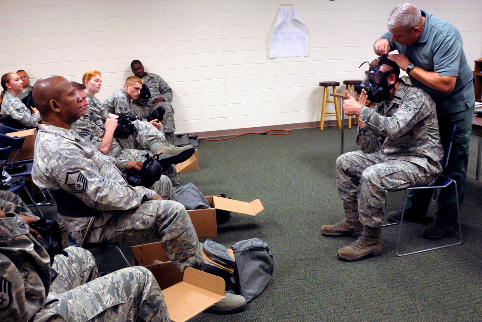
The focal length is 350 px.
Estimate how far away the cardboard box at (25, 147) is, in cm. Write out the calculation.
Edge pixels: (21, 130), (21, 160)
True size ≈ 29.0 cm
Apparent size = 160 - 130 = 30 px
Distance = focal length * true size / apparent size = 350 * 29.0 / 30 = 338.3 cm
